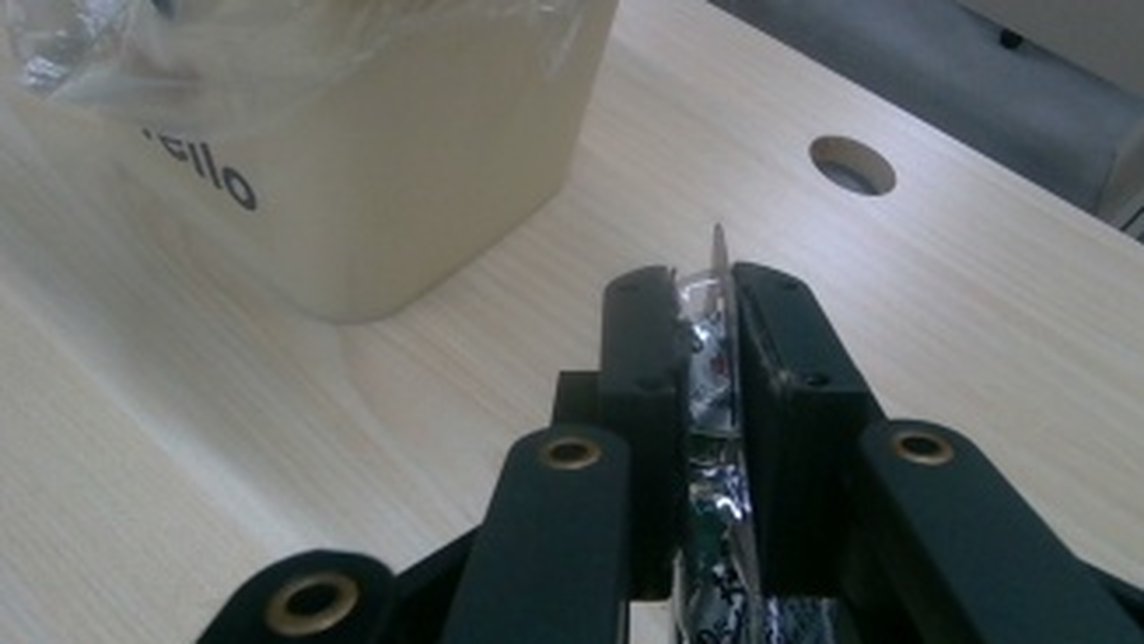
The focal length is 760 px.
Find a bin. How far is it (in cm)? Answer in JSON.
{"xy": [327, 36], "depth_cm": 17.5}
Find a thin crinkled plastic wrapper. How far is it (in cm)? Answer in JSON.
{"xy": [173, 36], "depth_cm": 19.5}
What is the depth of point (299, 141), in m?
0.202
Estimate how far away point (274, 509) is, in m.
0.218
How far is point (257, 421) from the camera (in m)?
0.234
